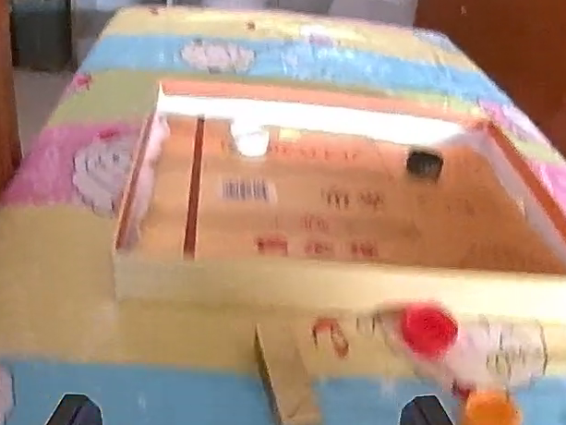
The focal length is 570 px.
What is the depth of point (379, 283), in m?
0.30
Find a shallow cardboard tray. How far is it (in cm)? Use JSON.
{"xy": [358, 285], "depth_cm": 29.9}
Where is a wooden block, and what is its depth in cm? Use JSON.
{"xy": [289, 386], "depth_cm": 25.1}
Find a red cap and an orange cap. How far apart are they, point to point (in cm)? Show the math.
Red cap: at (427, 331), depth: about 29.8 cm
Orange cap: at (489, 416), depth: about 25.5 cm
Gap in the image plane: about 4.3 cm
Depth gap = 29.8 - 25.5 = 4.3 cm
Distance = sqrt(gap in the image plane^2 + depth gap^2) = sqrt(4.3^2 + 4.3^2) = 6.1 cm
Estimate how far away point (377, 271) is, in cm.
29.4
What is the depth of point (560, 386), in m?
0.28
